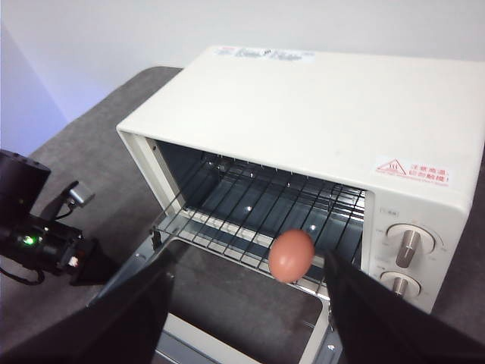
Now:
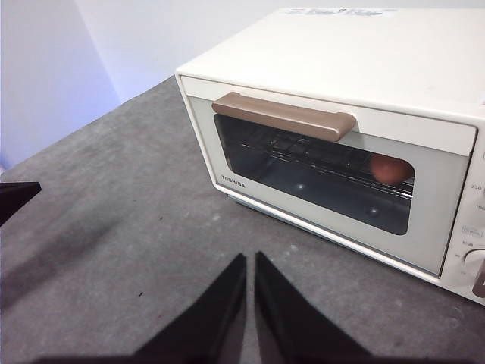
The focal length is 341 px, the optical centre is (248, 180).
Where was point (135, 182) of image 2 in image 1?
[90, 216]
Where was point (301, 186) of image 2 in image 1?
[248, 209]
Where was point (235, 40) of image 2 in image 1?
[171, 87]
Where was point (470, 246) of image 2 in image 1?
[383, 269]
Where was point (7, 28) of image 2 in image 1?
out of view
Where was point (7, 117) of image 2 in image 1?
out of view
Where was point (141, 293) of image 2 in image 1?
hidden
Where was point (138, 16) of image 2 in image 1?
[67, 27]
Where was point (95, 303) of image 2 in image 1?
hidden
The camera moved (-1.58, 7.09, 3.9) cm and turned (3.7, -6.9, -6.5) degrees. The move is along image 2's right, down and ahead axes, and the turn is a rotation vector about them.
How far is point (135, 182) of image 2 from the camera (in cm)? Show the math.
Match in image 1: (90, 216)
Lens distortion: small
Without the rotation = (90, 216) rotated by (-3.7, 6.9, 6.5) degrees = (132, 221)
Shift in y = 221 - 182 = 39 px
Pixels from centre = 221 - 180 = 41 px
Depth = (focal length * move down - pixels from centre * move ahead) / shift = (341 * 7.09 - 41 * 3.9) / 39 = (2417.69 - 159.9) / 39 = 2257.79 / 39 = 57.9 cm
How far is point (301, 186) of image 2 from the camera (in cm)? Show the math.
Match in image 1: (248, 209)
Lens distortion: small
Without the rotation = (248, 209) rotated by (-3.7, 6.9, 6.5) degrees = (285, 234)
Shift in y = 234 - 186 = 48 px
Pixels from centre = 234 - 180 = 54 px
Depth = (focal length * move down - pixels from centre * move ahead) / shift = (341 * 7.09 - 54 * 3.9) / 48 = (2417.69 - 210.6) / 48 = 2207.09 / 48 = 46.0 cm
